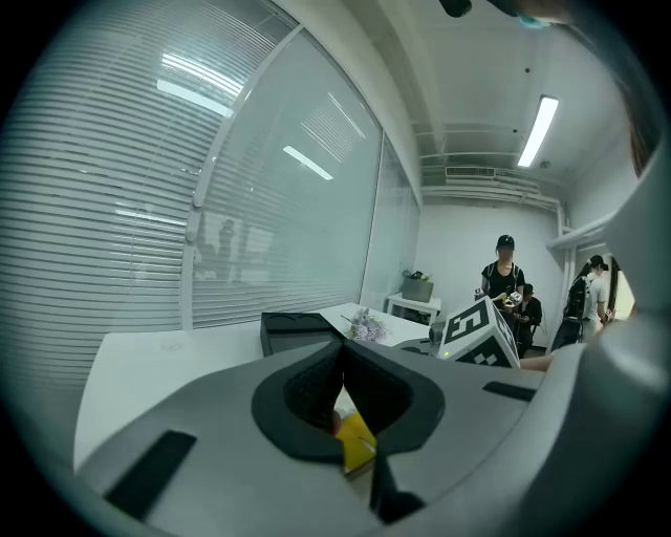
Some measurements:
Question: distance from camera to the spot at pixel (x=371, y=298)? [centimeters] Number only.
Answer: 140.6

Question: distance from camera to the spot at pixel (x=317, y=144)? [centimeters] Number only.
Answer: 63.5

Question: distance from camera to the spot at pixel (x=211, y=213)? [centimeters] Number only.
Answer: 38.0

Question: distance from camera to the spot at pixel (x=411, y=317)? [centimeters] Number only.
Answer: 266.5

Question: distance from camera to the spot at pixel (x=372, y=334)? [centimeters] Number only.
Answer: 51.8

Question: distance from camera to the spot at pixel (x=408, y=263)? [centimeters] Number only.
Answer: 249.0

